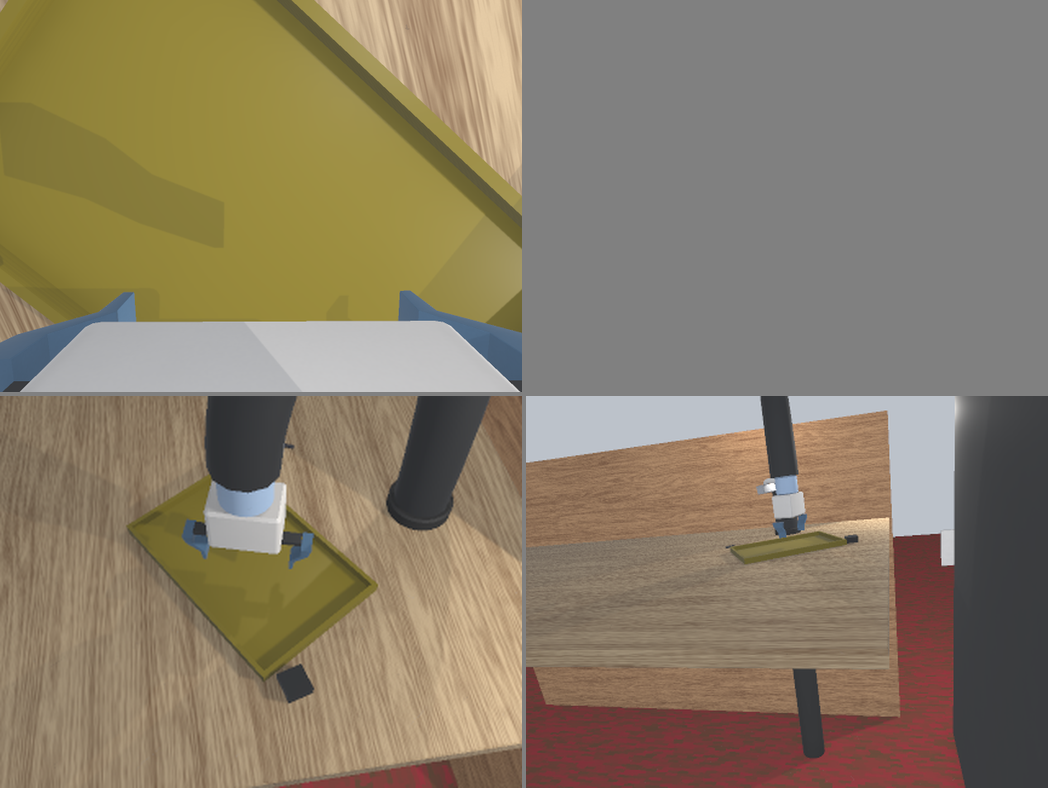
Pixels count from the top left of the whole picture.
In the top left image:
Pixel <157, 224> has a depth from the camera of sixteen centimetres.
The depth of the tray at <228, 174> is sixteen centimetres.
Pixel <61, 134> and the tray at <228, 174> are eight centimetres apart.
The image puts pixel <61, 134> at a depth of fifteen centimetres.
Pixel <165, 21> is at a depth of fourteen centimetres.
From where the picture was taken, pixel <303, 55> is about fifteen centimetres away.
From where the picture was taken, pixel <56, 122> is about fifteen centimetres away.
